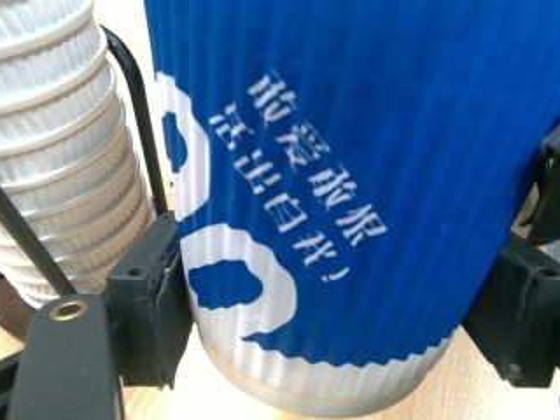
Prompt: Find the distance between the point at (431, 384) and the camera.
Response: It's 19.2 centimetres away.

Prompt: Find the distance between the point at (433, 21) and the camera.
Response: It's 3.6 centimetres away.

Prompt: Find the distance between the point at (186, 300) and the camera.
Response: It's 8.2 centimetres away.

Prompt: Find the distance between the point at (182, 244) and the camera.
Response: It's 6.9 centimetres away.

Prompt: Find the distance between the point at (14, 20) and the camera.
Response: It's 10.3 centimetres away.

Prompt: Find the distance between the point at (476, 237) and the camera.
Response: It's 5.5 centimetres away.

